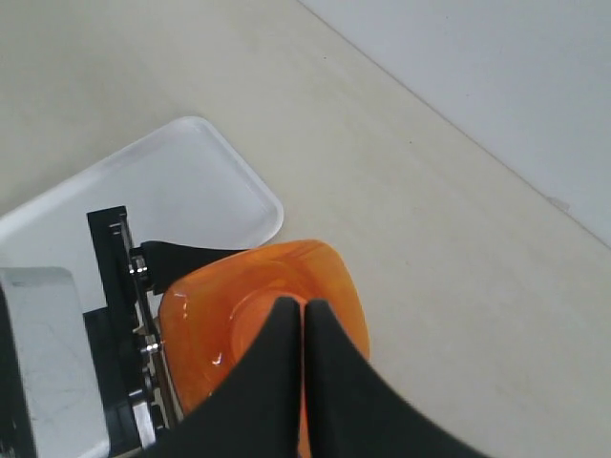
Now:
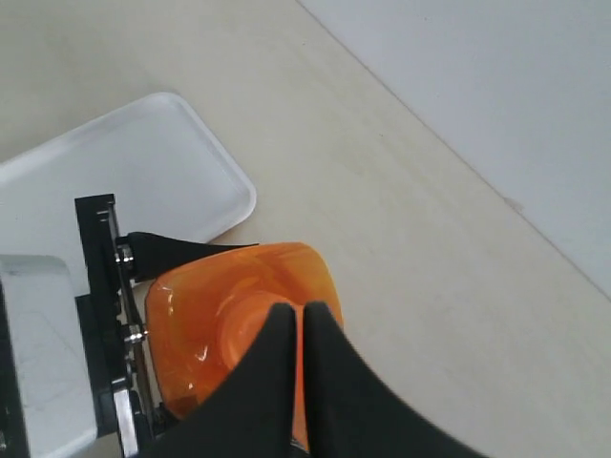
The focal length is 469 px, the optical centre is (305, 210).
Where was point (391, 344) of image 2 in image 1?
[434, 350]
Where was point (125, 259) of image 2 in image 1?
[139, 269]
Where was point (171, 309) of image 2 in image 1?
[185, 315]
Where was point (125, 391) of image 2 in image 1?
[144, 404]
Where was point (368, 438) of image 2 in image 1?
on the gripper
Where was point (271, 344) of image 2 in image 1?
on the gripper
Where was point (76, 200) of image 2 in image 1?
[88, 215]
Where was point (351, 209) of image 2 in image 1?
[381, 212]
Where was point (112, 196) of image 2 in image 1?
[123, 208]
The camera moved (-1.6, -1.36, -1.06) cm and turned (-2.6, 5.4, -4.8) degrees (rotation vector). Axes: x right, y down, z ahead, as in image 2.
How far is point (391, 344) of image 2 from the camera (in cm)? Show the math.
Match in image 1: (434, 350)
Lens distortion: small
With the camera's turn undone = (434, 350) rotated by (2.6, -5.4, 4.8) degrees = (375, 333)
Parallax in x = 375 - 391 = -16 px
Pixels from centre = 375 - 305 = 70 px
Depth = (focal length · move right - pixels from centre · move ahead) / parallax = (469 · (-1.6) - 70 · (-1.06)) / (-16) = (-750.4 - (-74.2)) / (-16) = -676.2 / (-16) = 42.3 cm
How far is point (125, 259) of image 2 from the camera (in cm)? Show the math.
Match in image 1: (139, 269)
Lens distortion: small
With the camera's turn undone = (139, 269) rotated by (2.6, -5.4, 4.8) degrees = (85, 233)
Parallax in x = 85 - 125 = -40 px
Pixels from centre = 85 - 305 = -220 px
Depth = (focal length · move right - pixels from centre · move ahead) / parallax = (469 · (-1.6) - (-220) · (-1.06)) / (-40) = (-750.4 - 233.2) / (-40) = -983.6 / (-40) = 24.6 cm
